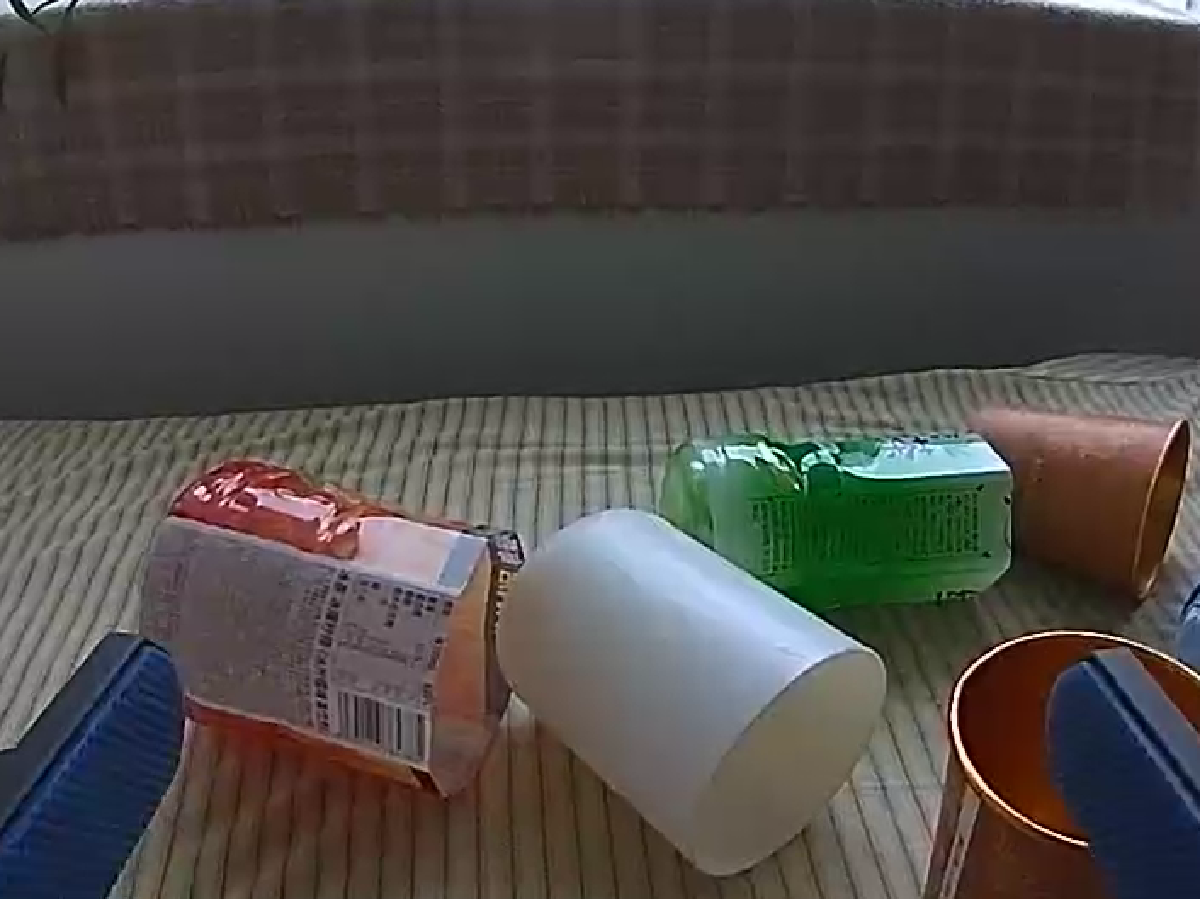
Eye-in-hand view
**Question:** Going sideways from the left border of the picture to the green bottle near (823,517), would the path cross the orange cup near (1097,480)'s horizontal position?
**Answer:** No.

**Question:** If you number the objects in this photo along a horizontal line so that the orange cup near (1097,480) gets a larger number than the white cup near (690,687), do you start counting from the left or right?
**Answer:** Left.

